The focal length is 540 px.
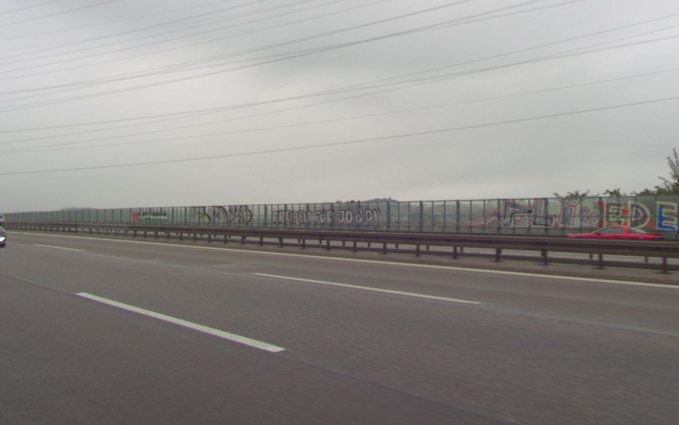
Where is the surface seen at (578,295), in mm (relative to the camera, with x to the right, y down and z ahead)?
(3925, 1331, 8599)

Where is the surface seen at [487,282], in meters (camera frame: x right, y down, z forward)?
(2.88, 1.32, 10.30)

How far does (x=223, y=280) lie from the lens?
1158 centimetres

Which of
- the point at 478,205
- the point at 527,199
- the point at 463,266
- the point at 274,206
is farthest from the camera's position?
the point at 274,206

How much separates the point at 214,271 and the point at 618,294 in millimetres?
8977

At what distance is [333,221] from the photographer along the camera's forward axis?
4846 cm

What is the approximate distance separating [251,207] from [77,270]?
44010 mm

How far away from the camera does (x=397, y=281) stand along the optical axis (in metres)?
10.9

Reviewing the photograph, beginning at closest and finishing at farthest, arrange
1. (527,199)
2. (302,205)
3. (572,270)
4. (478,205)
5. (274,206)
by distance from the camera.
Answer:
1. (572,270)
2. (527,199)
3. (478,205)
4. (302,205)
5. (274,206)

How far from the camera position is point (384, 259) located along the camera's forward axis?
50.4ft

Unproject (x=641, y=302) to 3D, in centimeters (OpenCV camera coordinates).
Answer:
(461, 133, 791)

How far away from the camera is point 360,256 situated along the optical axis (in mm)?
16313

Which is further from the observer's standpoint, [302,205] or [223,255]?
[302,205]

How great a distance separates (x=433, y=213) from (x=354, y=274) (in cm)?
2888

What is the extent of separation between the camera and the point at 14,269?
1511 centimetres

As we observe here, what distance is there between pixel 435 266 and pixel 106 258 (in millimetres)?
10793

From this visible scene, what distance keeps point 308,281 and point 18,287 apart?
18.9 feet

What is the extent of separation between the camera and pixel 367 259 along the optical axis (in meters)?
15.9

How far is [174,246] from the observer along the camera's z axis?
23.8 metres

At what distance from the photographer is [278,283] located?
1090cm

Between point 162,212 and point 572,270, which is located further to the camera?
point 162,212

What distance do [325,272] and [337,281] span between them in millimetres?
1687

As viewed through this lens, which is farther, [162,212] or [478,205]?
[162,212]
